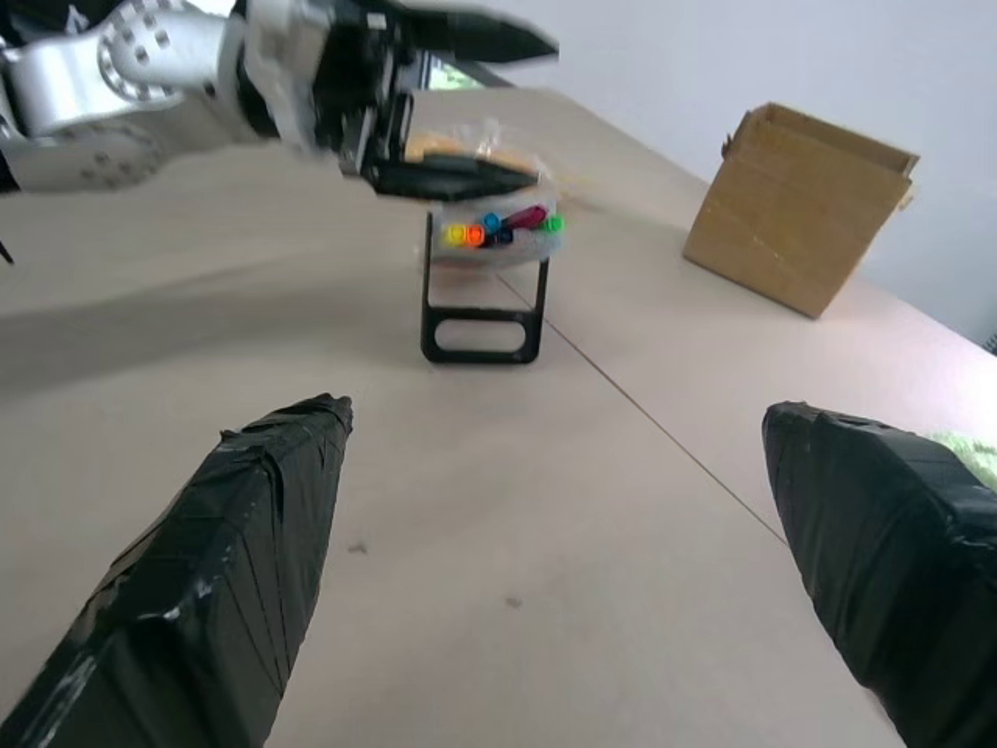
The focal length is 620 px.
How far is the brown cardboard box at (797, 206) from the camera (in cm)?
47.1
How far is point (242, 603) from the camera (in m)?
0.062
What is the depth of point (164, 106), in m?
0.265
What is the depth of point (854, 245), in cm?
47.0
